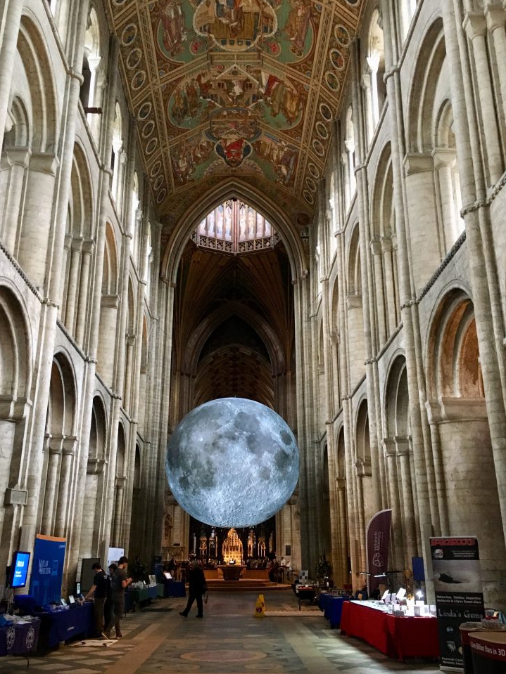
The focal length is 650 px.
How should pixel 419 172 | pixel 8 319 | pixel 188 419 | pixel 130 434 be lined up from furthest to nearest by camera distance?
pixel 130 434, pixel 188 419, pixel 419 172, pixel 8 319

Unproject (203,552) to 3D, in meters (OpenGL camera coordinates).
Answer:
(-3.13, -13.48, -40.88)

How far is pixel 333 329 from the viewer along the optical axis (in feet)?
70.3

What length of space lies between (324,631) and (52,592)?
15.4ft

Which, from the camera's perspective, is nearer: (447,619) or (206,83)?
(447,619)

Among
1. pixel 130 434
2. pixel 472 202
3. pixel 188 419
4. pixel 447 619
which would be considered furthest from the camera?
pixel 130 434

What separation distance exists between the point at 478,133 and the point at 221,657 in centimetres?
760

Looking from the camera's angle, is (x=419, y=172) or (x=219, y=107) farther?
(x=219, y=107)

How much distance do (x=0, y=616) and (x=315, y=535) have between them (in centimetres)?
1812

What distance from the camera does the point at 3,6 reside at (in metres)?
9.39

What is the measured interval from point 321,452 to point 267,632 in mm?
13379

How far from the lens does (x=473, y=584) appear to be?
6.89m

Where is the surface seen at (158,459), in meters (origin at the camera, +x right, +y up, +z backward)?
(-3.65, -4.77, -25.30)

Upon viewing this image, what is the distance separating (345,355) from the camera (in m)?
19.4

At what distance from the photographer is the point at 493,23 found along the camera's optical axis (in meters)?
8.93

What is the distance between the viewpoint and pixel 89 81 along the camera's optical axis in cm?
1618

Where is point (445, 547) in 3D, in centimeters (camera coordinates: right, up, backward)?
(208, -228, -706)

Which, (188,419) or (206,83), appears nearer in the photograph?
(188,419)

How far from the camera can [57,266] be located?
11826mm

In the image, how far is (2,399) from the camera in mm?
10180

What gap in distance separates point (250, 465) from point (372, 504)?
3.71 m

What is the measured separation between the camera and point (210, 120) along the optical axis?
23611mm

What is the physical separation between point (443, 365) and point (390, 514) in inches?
110
